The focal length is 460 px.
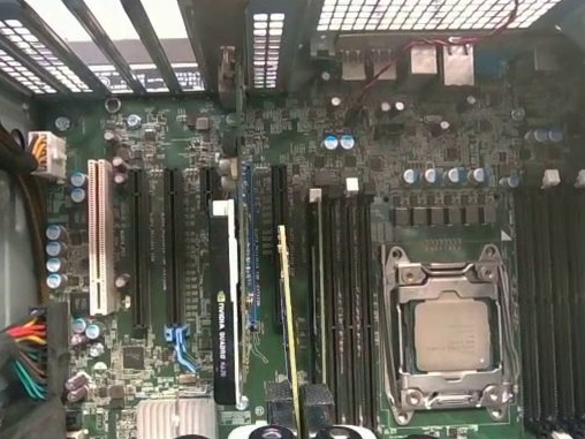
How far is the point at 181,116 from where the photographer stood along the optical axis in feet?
0.874

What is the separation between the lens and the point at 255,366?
26.1 cm

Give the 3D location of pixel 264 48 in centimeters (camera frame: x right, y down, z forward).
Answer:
(-1.3, -7.7, 20.7)

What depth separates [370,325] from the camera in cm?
26.4

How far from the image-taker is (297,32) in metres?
0.194

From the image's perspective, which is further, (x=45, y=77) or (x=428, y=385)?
(x=428, y=385)

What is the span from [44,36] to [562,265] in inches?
11.72

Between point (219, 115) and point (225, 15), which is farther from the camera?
point (219, 115)

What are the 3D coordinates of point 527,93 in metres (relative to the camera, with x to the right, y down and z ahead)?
(0.142, -0.076, 0.284)

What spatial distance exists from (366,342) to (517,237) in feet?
0.360

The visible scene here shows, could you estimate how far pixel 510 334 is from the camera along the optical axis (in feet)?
0.886

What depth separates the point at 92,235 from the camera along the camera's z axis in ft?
0.800

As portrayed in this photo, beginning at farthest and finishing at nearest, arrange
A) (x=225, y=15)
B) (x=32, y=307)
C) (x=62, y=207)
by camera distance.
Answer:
(x=62, y=207)
(x=32, y=307)
(x=225, y=15)

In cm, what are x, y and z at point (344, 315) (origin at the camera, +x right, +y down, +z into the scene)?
(3.0, 5.5, 26.4)

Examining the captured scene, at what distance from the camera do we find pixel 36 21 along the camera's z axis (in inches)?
6.70

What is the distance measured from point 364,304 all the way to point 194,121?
145mm

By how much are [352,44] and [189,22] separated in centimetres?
10.6

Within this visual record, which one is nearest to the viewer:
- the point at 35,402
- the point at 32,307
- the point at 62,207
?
the point at 35,402

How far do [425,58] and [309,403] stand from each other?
0.193 metres

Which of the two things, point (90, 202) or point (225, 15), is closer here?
point (225, 15)

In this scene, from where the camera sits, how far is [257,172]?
0.268m

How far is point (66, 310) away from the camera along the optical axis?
24.7cm

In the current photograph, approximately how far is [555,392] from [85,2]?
1.022 feet
